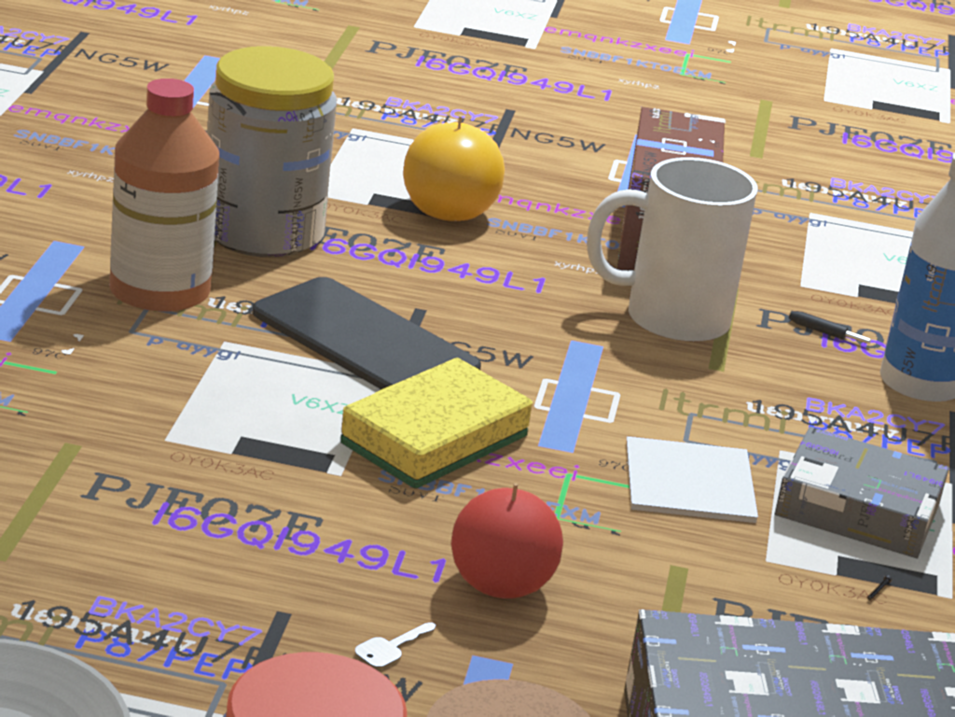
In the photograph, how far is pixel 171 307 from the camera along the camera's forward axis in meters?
1.47

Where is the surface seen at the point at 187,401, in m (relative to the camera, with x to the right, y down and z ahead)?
(-0.178, 0.027, 1.379)

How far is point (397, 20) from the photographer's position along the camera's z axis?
197.6cm

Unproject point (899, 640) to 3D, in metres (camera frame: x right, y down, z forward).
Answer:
(0.218, 0.145, 1.154)

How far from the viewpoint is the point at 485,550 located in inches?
47.52

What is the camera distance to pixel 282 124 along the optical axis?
1.50 meters

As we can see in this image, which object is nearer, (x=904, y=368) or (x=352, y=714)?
(x=352, y=714)

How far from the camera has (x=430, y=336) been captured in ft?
4.82

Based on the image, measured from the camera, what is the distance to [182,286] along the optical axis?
146.9 cm

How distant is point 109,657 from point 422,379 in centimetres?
31.2

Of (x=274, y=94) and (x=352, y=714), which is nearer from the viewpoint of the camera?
(x=352, y=714)

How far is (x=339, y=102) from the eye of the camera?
1805 mm

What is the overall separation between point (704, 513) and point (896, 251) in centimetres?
43.1

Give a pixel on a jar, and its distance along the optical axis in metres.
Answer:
(271, 149), 1.510 metres

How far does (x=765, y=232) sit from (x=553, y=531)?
533mm

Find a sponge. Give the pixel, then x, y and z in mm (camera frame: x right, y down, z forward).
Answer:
(435, 422), at (-25, 38, 1341)

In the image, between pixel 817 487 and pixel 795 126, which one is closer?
pixel 817 487

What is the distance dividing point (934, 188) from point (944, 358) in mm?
354

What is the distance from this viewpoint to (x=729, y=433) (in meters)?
1.42
